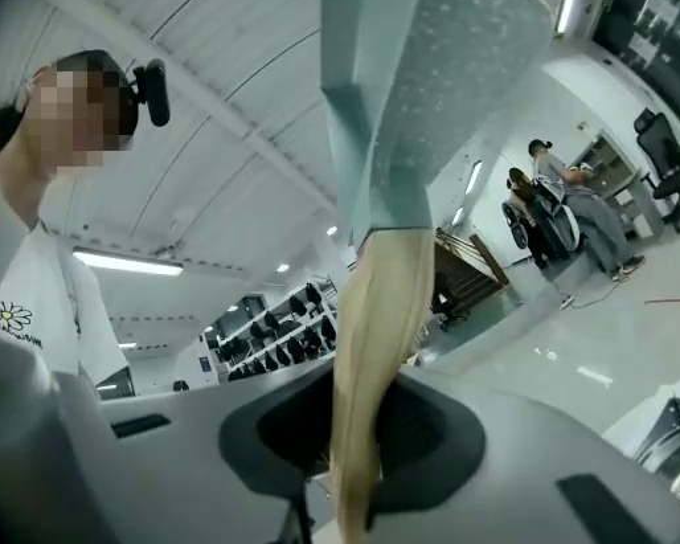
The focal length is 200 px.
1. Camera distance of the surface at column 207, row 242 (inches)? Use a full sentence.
Along the camera's viewing axis, the surface at column 207, row 242 is 92.4 inches out.
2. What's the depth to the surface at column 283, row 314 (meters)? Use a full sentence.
Relative to the camera, the surface at column 283, row 314 sits at a depth of 2.734 meters.
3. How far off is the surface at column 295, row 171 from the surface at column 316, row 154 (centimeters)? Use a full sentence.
As the crow flies, the surface at column 316, row 154 to the surface at column 295, row 171 is 33.1 centimeters.
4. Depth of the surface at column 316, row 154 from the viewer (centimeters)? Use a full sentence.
Measured from the camera, the surface at column 316, row 154 is 197.4 centimeters away.
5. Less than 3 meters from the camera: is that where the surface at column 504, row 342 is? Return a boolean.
True
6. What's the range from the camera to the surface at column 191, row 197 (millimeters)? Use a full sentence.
The estimated depth of the surface at column 191, row 197 from the camera is 1702 millimeters.
